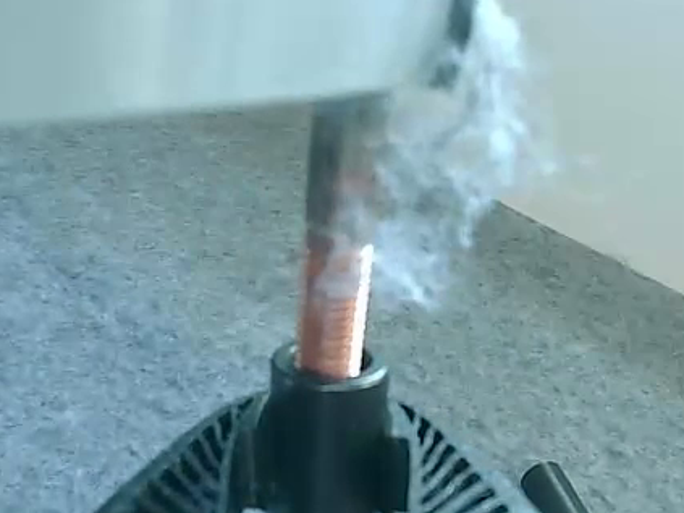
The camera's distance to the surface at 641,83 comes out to 0.449 m.
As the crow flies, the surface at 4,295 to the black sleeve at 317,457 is 0.290 m.
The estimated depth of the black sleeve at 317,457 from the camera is 0.108 m.
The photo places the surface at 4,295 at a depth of 0.352 m.
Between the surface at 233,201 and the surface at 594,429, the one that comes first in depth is the surface at 594,429.
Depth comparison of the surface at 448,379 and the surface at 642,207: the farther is the surface at 642,207.
